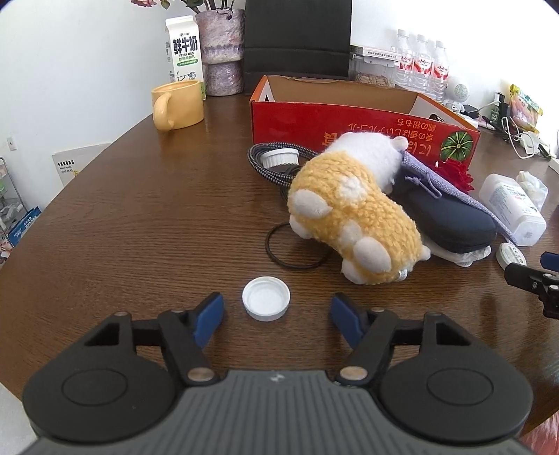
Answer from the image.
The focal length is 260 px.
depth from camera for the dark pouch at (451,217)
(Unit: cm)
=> ~16.3cm
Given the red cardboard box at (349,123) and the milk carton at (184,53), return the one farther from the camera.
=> the milk carton
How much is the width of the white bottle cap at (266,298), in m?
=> ~0.030m
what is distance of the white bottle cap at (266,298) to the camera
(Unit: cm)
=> ~15.9cm
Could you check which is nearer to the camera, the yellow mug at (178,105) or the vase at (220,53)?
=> the yellow mug
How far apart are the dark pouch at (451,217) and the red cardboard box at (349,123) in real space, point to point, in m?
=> ~0.178m
